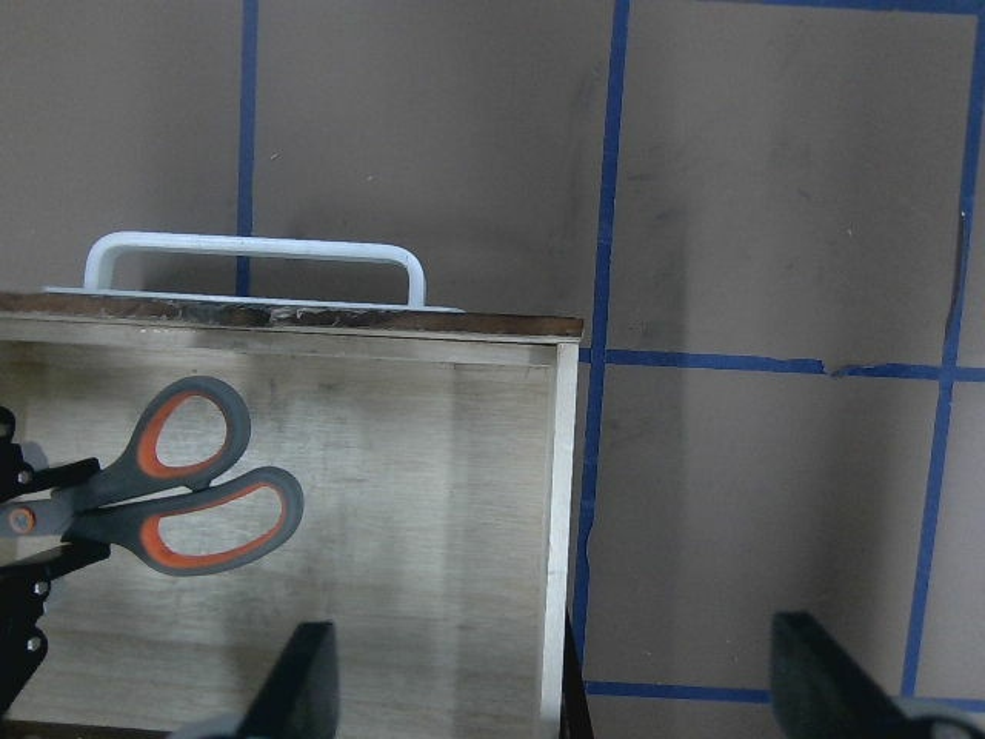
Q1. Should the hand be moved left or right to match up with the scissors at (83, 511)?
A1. Left, I think.

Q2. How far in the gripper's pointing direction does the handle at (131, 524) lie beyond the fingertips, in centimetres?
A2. Estimated 13.4 centimetres.

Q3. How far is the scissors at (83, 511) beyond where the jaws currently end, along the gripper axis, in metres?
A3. Close to 0.138 metres.

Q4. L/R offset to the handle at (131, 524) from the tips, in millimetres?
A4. That's 165 millimetres to the left.

